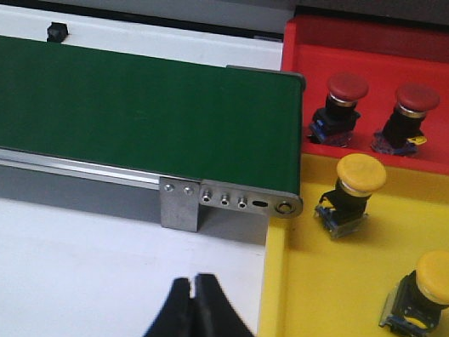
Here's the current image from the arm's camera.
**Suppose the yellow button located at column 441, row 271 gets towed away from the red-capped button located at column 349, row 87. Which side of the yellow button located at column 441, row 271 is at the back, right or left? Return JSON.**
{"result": "left"}

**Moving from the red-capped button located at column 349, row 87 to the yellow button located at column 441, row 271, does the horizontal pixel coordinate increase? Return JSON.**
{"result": "yes"}

